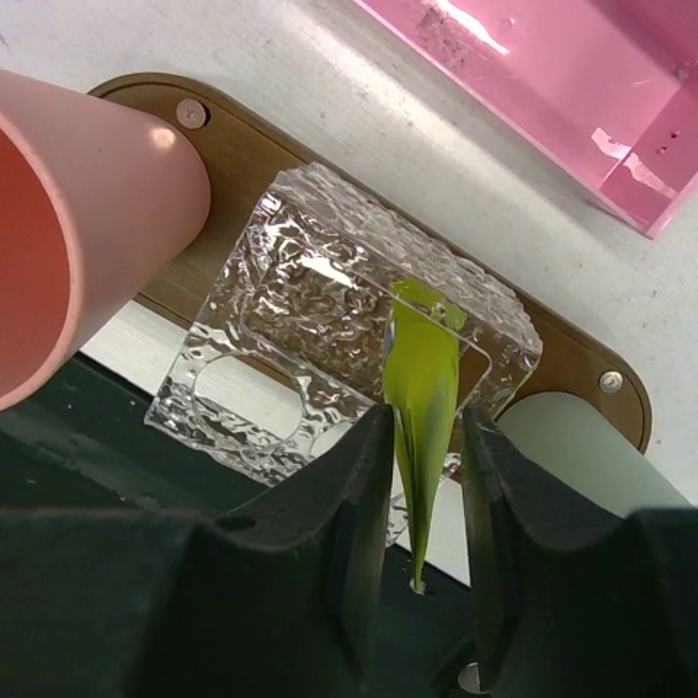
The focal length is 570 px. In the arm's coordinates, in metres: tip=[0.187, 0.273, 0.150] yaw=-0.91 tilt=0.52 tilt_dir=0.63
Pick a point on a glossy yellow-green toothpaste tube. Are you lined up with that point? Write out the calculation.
Glossy yellow-green toothpaste tube: at (422, 365)
Where the gripper would land: (424, 419)
Gap right in the picture ≈ -0.001 m
Gap up in the picture ≈ 0.012 m
Picture right, in the arm's axes = (cos(yaw), sin(yaw)) = (cos(-0.91), sin(-0.91)) = (0.614, -0.790)
Picture up, in the arm's axes = (-sin(yaw), cos(yaw)) = (0.790, 0.614)
Move = gap right × picture right + gap up × picture up = -0.001 × (0.614, -0.790) + 0.012 × (0.790, 0.614) = (0.009, 0.008) m
New position = tip + move = (0.187, 0.273) + (0.009, 0.008) = (0.196, 0.281) m
Distance to move = √(0.009² + 0.008²) = 0.012 m
Lined up (within 0.02 m)? 0.012 < 0.02, so yes
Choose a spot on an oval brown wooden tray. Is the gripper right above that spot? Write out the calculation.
Oval brown wooden tray: at (252, 138)
Where the gripper would land: (424, 419)
Gap right in the picture ≈ -0.072 m
Gap up in the picture ≈ 0.069 m
Picture right, in the arm's axes = (cos(yaw), sin(yaw)) = (cos(-0.91), sin(-0.91)) = (0.614, -0.790)
Picture up, in the arm's axes = (-sin(yaw), cos(yaw)) = (0.790, 0.614)
Move = gap right × picture right + gap up × picture up = -0.072 × (0.614, -0.790) + 0.069 × (0.790, 0.614) = (0.010, 0.099) m
New position = tip + move = (0.187, 0.273) + (0.010, 0.099) = (0.197, 0.372) m
Distance to move = √(0.010² + 0.099²) = 0.100 m
Lined up (within 0.02 m)? 0.100 ≥ 0.02, so no
